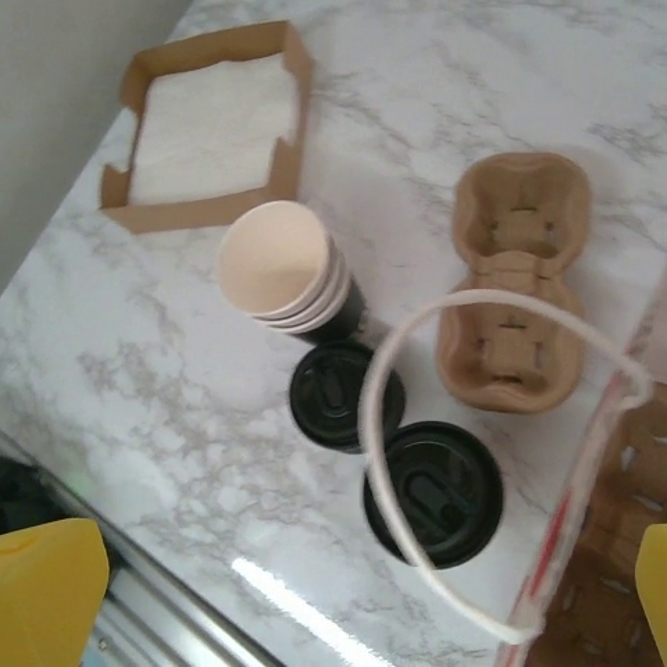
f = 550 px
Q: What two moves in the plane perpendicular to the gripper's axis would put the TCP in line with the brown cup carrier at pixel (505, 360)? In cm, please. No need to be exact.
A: right: 11, down: 13
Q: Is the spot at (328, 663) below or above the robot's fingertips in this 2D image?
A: below
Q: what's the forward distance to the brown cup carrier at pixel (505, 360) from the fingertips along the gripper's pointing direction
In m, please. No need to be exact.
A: 0.33
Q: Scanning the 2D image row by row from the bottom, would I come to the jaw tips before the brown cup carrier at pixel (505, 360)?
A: yes
